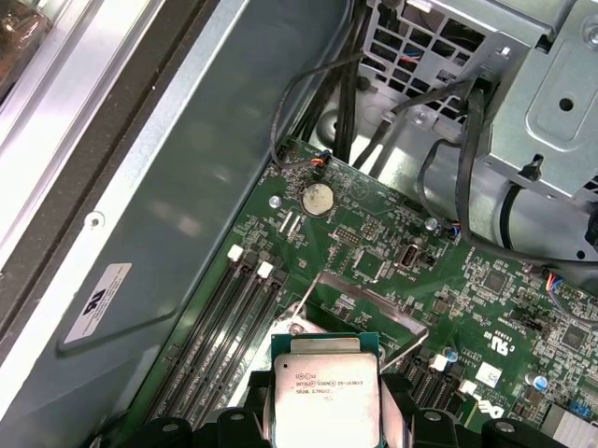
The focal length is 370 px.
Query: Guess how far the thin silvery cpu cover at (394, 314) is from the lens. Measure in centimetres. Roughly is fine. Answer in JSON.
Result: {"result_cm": 23}
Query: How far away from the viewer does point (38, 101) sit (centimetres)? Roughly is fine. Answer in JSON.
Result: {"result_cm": 26}
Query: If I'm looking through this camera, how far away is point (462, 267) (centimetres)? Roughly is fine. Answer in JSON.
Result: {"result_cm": 23}
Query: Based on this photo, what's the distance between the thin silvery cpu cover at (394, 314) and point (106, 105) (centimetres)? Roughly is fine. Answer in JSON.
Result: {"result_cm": 20}
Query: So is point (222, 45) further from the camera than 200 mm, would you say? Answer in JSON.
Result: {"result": false}
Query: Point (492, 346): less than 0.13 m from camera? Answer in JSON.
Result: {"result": false}
